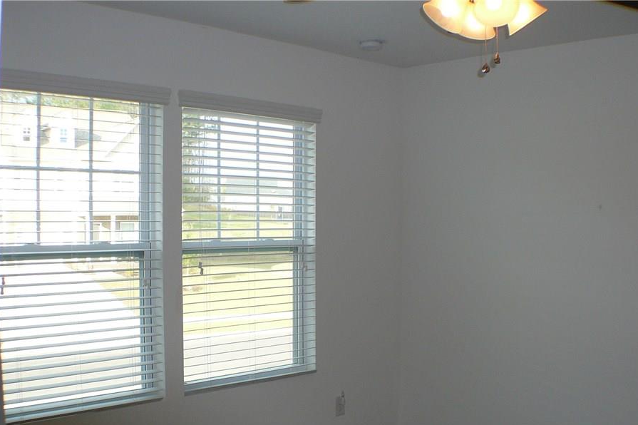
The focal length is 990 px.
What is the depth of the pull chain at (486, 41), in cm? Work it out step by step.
Edges: (490, 30), (484, 76)
True size: about 14.2 cm
Size in pixels = sqrt((490 - 484)^2 + (76 - 30)^2) = 46 px
Depth = focal length * true size / size in pixels = 990 * 14.2 / 46 = 305.6 cm
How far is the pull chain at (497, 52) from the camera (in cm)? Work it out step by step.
Edges: (495, 28), (497, 65)
True size: about 11.5 cm
Size in pixels = sqrt((497 - 495)^2 + (65 - 28)^2) = 37 px
Depth = focal length * true size / size in pixels = 990 * 11.5 / 37 = 307.7 cm
